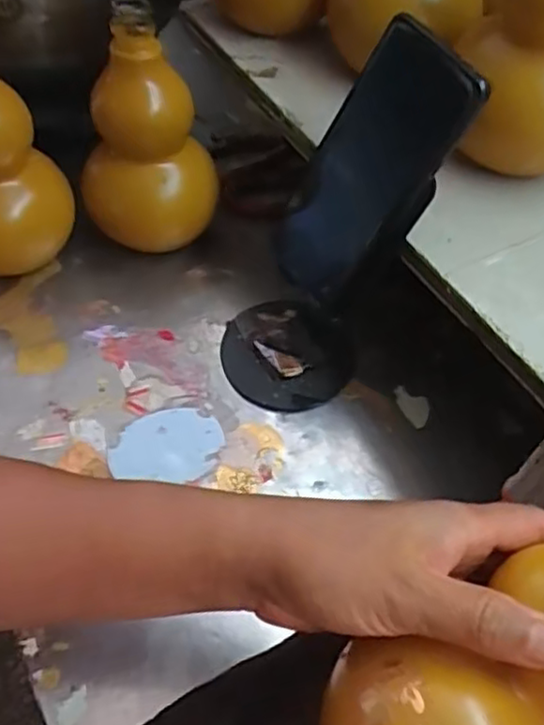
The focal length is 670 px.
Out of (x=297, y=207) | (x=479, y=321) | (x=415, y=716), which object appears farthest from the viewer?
(x=297, y=207)

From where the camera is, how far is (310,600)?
248mm

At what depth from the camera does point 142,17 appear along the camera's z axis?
419 mm

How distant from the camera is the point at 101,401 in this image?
0.45 metres

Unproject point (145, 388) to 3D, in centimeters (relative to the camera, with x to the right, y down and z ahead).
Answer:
(-8.3, 1.7, 45.3)

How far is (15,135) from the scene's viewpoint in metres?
0.43

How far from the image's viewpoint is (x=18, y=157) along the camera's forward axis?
17.71 inches

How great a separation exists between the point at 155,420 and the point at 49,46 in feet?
0.94

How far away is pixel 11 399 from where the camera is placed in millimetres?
443

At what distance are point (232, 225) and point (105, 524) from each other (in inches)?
13.36

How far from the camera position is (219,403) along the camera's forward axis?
453 millimetres

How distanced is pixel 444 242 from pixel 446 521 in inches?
6.80

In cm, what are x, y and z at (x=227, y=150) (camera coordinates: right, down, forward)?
(-4.0, -19.5, 61.0)

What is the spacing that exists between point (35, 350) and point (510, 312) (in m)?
0.31

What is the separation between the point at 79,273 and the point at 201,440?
0.560 ft

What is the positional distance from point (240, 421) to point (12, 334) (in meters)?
0.17

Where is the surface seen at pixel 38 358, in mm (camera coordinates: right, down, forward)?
(-156, -3, 463)

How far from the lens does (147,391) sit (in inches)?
17.77

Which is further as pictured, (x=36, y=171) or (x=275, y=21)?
(x=275, y=21)

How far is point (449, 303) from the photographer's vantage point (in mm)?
364

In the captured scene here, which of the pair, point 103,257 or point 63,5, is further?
point 103,257

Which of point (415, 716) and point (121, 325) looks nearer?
point (415, 716)

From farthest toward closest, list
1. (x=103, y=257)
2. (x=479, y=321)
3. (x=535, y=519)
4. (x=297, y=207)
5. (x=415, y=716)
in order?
1. (x=103, y=257)
2. (x=297, y=207)
3. (x=479, y=321)
4. (x=535, y=519)
5. (x=415, y=716)
